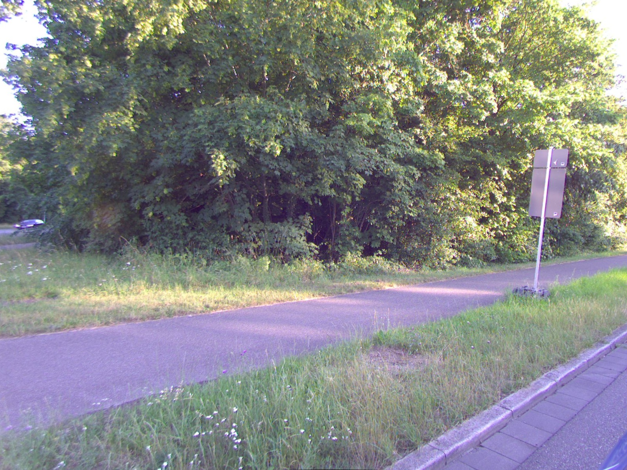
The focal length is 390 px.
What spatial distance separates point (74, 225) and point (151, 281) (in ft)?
18.5

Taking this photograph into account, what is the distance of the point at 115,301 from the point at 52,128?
14.9ft

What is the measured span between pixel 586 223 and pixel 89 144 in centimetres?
2287

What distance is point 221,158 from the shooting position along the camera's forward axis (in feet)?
26.6

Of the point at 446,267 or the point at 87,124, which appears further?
the point at 446,267

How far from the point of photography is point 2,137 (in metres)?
14.2

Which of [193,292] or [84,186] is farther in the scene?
[84,186]

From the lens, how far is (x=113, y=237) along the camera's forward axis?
36.9 ft

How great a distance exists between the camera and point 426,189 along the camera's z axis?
11.9 m

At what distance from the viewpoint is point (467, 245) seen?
44.2 ft

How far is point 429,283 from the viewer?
30.7 feet

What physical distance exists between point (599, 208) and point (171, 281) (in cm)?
2375

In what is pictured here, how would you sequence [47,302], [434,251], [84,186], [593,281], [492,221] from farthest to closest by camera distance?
[492,221], [434,251], [84,186], [593,281], [47,302]

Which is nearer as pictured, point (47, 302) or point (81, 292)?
point (47, 302)

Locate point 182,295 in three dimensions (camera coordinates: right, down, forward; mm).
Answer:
(-2240, 1000, 6821)

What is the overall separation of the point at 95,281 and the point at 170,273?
1658 mm

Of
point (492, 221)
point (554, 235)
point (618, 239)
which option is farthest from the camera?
point (618, 239)

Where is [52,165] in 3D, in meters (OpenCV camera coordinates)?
(-8.54, -2.19, 13.22)

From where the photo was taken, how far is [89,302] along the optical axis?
20.2 feet

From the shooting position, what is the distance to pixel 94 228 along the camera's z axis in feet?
40.1

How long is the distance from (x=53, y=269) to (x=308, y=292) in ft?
18.7

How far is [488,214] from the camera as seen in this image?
16.0 metres

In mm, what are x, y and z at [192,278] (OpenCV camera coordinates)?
(-2327, 815, 7691)
